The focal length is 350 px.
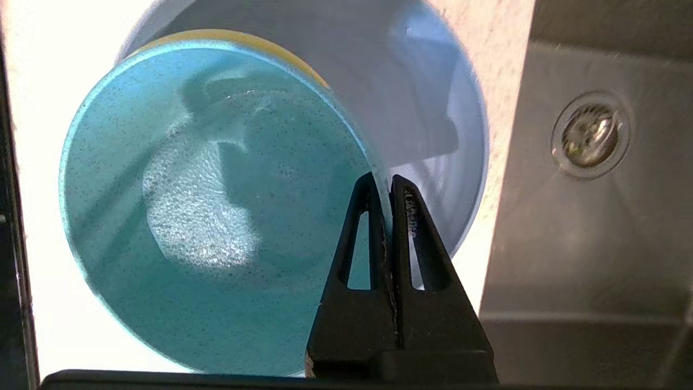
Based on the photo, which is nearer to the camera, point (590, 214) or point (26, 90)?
point (26, 90)

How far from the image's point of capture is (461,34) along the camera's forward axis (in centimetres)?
21.2

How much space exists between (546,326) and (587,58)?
0.39 m

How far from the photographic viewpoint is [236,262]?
0.17m

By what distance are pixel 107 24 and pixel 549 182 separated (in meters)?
0.52

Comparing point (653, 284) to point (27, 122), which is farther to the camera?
point (653, 284)

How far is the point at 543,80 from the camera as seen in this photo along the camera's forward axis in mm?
453

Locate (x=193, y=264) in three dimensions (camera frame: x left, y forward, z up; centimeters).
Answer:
(7.4, 17.0, -3.1)

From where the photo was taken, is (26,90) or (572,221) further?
(572,221)

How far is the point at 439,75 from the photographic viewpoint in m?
0.20

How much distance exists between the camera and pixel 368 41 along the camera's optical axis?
199 millimetres

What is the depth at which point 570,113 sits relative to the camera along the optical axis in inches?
18.46

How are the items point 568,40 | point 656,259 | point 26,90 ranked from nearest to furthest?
point 26,90 < point 568,40 < point 656,259

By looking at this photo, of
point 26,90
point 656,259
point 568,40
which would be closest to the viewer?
point 26,90

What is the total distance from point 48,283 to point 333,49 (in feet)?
0.69

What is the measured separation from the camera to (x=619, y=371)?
0.56 m

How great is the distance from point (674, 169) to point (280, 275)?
2.038 ft

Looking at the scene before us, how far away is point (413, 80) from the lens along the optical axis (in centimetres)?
20.6

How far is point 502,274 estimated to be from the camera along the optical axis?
0.52m

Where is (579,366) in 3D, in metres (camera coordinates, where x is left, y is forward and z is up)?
(-0.364, 0.545, -0.260)

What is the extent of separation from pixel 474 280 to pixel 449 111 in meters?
0.12

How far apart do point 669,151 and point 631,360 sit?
333 millimetres

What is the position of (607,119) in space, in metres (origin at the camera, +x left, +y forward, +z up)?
(-0.358, 0.478, 0.111)
